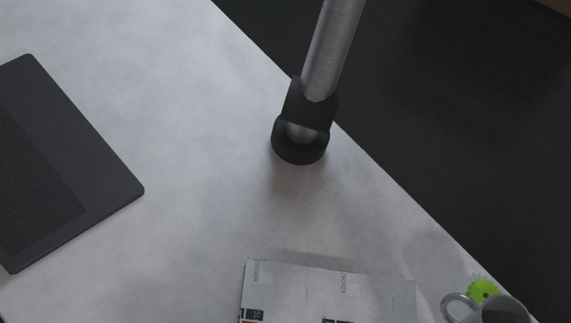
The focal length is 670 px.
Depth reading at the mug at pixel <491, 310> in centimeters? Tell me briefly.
About 87.4 cm.
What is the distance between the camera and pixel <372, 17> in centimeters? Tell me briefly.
226.0 cm or so.
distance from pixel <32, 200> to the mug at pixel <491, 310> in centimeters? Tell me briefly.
I get 62.3 cm.
